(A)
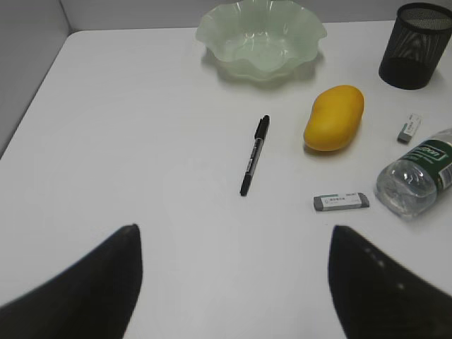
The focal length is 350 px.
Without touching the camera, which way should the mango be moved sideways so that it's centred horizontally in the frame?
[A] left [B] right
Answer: [A] left
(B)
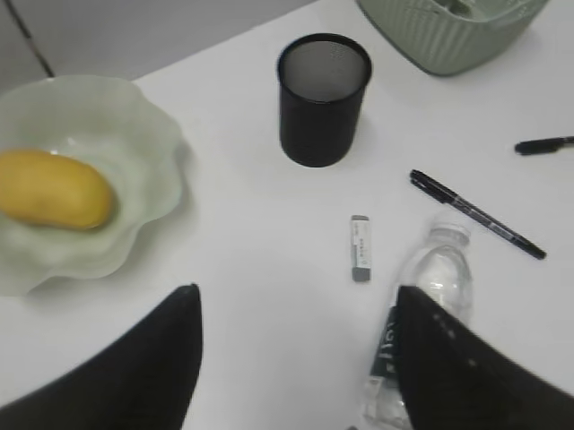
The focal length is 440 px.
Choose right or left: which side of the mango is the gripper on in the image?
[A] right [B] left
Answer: [A] right
